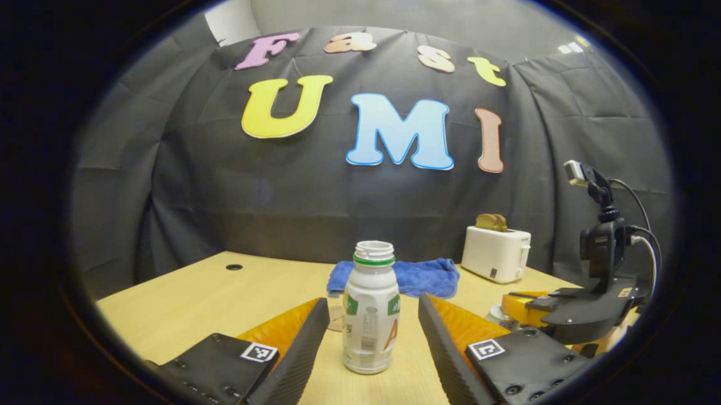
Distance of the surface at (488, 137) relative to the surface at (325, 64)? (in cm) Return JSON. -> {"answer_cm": 80.4}
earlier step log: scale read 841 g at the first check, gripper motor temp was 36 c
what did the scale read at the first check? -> 841 g
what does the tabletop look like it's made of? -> light wood or wood laminate
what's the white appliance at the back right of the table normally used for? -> it's a toaster, so it's used for toasting slices of bread.
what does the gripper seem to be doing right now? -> it looks like it's lining up to grab the white bottle between its jaws.
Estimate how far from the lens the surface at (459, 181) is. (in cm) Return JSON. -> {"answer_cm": 67.8}
